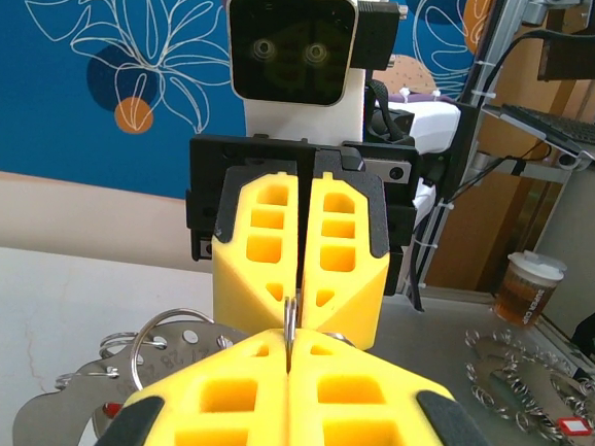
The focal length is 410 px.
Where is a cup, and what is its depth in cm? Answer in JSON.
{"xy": [533, 275], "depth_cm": 74.5}
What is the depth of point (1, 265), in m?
0.642
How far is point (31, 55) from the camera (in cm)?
61.8
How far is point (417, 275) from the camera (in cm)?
79.3
